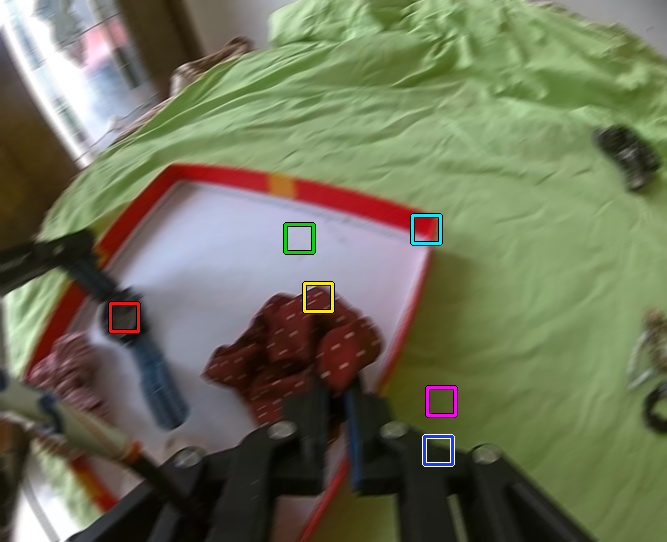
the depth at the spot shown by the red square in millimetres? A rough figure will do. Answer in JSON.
{"answer_mm": 178}
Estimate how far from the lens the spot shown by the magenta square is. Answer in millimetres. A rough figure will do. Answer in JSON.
{"answer_mm": 146}
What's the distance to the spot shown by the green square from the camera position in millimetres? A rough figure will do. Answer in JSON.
{"answer_mm": 219}
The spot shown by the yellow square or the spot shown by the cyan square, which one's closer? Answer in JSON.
{"answer": "spot shown by the yellow square"}
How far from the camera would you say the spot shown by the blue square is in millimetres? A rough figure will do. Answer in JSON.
{"answer_mm": 63}
